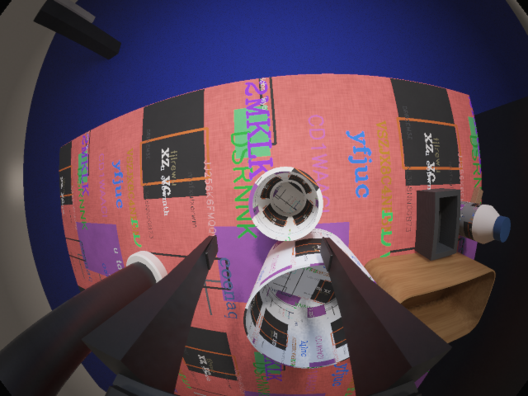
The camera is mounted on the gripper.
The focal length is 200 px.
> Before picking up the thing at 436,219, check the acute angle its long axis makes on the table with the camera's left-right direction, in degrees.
85 degrees
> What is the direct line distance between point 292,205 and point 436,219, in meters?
0.19 m
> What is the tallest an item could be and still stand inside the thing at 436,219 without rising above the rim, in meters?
0.04 m
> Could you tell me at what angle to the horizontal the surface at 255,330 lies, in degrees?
90 degrees
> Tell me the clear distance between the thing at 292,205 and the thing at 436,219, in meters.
0.15 m
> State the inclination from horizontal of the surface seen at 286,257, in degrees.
90 degrees
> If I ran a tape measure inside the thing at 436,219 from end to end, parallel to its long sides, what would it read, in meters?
0.07 m
